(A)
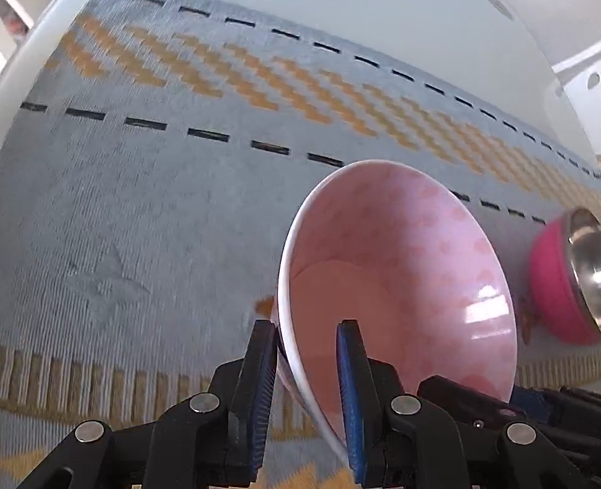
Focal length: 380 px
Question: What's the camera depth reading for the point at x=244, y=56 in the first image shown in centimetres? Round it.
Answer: 26 cm

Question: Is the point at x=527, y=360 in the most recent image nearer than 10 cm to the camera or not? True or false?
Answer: false

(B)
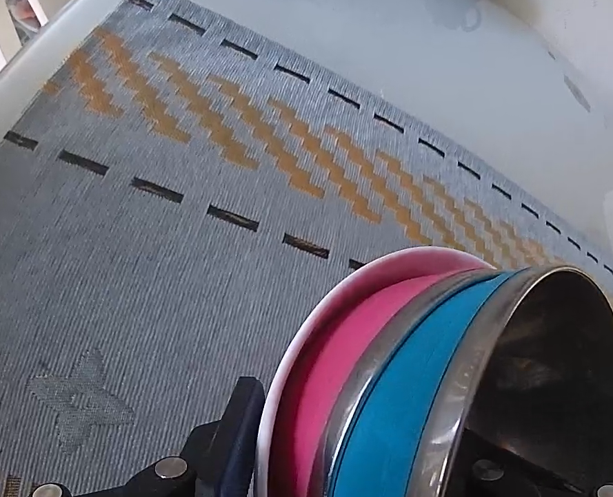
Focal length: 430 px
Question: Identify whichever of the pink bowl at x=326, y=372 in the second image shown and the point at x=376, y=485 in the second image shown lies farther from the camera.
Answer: the pink bowl at x=326, y=372 in the second image shown

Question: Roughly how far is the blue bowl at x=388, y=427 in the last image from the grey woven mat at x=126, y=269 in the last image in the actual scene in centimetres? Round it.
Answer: 13 cm

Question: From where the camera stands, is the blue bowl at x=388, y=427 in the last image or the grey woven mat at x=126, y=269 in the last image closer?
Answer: the blue bowl

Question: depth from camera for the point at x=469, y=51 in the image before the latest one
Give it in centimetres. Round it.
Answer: 42 cm

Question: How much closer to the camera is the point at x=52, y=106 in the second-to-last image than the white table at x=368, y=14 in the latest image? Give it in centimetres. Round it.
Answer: 18 cm

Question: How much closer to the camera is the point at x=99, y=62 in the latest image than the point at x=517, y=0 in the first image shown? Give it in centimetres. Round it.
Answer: 53 cm

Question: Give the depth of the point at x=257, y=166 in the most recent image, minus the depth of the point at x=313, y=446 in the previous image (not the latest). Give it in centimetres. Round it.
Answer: 5 cm

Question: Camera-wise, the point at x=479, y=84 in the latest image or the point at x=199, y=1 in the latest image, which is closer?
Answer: the point at x=199, y=1 in the latest image

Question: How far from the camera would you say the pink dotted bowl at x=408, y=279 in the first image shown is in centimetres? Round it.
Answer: 21 cm

